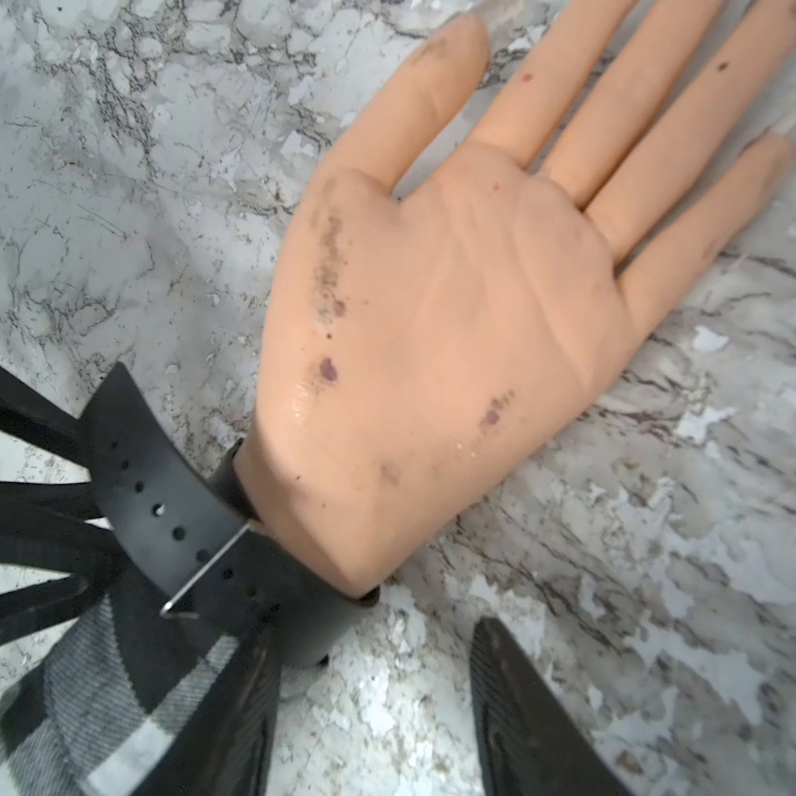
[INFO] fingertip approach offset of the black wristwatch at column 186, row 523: 1.0 centimeters
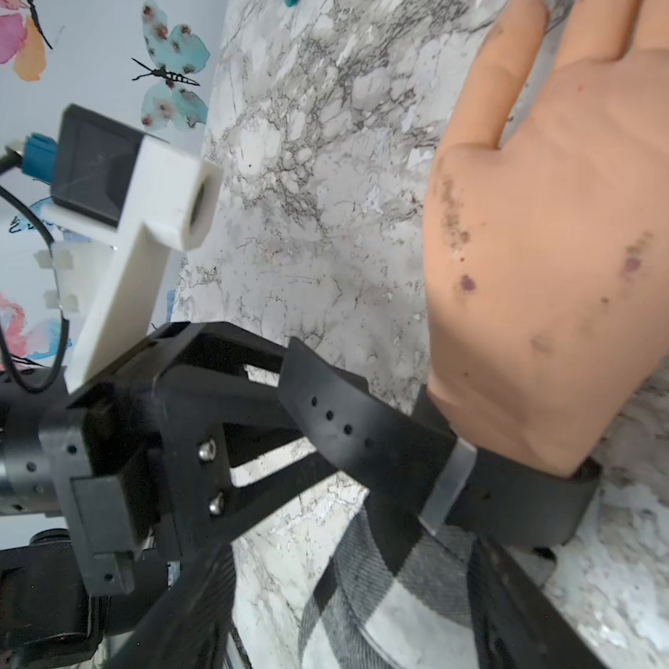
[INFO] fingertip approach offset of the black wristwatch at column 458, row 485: 1.4 centimeters
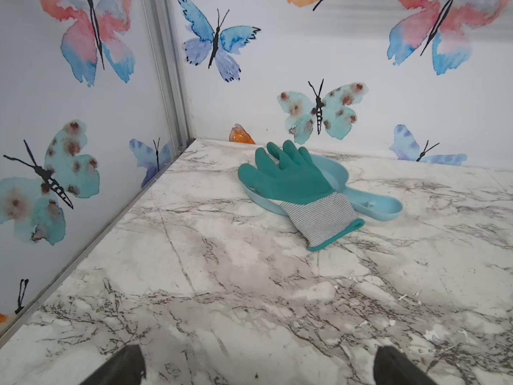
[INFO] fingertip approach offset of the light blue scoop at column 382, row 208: 18.0 centimeters
